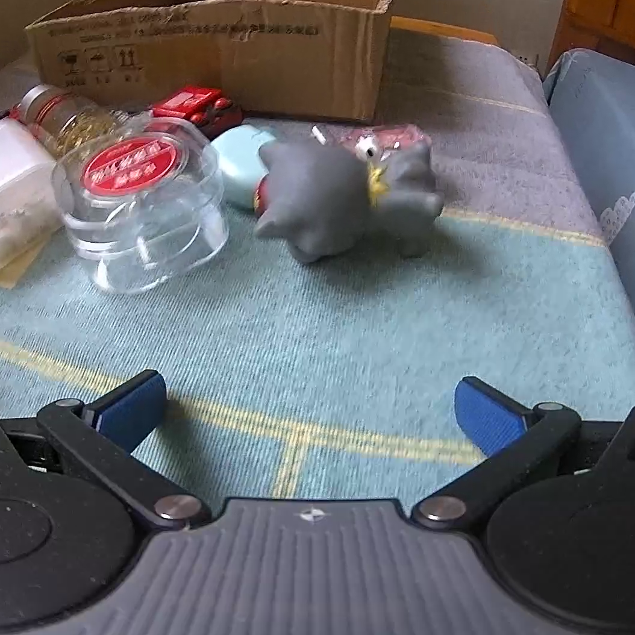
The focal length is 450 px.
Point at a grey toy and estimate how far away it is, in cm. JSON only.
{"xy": [322, 196], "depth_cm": 16.9}
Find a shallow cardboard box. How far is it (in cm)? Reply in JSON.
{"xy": [291, 38], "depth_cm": 23.2}
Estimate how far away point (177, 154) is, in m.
0.184
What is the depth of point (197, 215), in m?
0.177
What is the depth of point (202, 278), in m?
0.188
